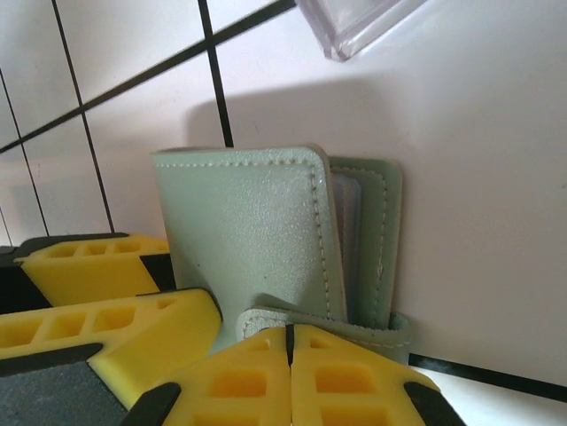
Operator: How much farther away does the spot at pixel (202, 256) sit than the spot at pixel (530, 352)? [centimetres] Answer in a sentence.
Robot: The spot at pixel (202, 256) is farther from the camera than the spot at pixel (530, 352) by 3.5 centimetres.
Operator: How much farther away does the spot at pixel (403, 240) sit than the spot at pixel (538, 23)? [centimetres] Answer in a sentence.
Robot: The spot at pixel (403, 240) is farther from the camera than the spot at pixel (538, 23) by 2.6 centimetres.
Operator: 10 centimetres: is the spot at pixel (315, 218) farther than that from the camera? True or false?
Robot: false
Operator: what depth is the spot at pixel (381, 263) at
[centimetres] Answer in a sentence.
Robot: From where the picture was taken, the spot at pixel (381, 263) is about 9.2 centimetres away.
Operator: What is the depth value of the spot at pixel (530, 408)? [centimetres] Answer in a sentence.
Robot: From where the picture was taken, the spot at pixel (530, 408) is about 8.0 centimetres away.
